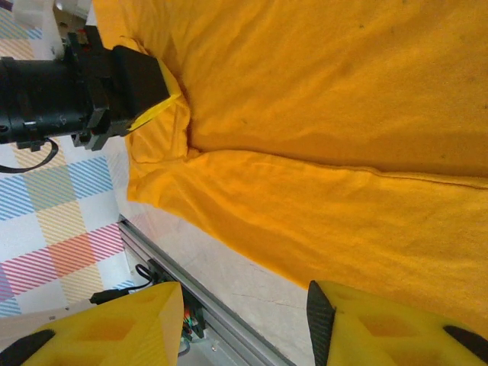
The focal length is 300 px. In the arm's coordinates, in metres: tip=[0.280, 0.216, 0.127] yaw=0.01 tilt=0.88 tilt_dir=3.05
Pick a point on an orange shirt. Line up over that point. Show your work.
Orange shirt: at (320, 114)
Going straight down, the gripper lands at: (407, 197)
Error right in the picture ≈ -0.060 m
Error up in the picture ≈ 0.038 m
Picture right, in the arm's axes = (cos(yaw), sin(yaw)) = (cos(0.01), sin(0.01)) = (1.000, 0.010)
Picture up, in the arm's axes = (-sin(yaw), cos(yaw)) = (-0.010, 1.000)
Move = error right · picture right + error up · picture up = -0.060 · (1.000, 0.010) + 0.038 · (-0.010, 1.000) = (-0.060, 0.037) m
Goal = tip + move = (0.280, 0.216) + (-0.060, 0.037) = (0.220, 0.253) m
Distance to move = √((-0.060)² + 0.037²) = 0.070 m
Already lined up (within 0.02 m)? 0.070 ≥ 0.02, so no
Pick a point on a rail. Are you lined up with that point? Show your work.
Rail: at (183, 271)
Going straight down, the gripper lands at: (407, 197)
Error right in the picture ≈ -0.317 m
Error up in the picture ≈ -0.244 m
Picture right, in the arm's axes = (cos(yaw), sin(yaw)) = (cos(0.01), sin(0.01)) = (1.000, 0.010)
Picture up, in the arm's axes = (-sin(yaw), cos(yaw)) = (-0.010, 1.000)
Move = error right · picture right + error up · picture up = -0.317 · (1.000, 0.010) + (-0.244) · (-0.010, 1.000) = (-0.315, -0.247) m
Goal = tip + move = (0.280, 0.216) + (-0.315, -0.247) = (-0.035, -0.031) m
Distance to move = √((-0.315)² + (-0.247)²) = 0.400 m
Lined up (within 0.02 m)? 0.400 ≥ 0.02, so no
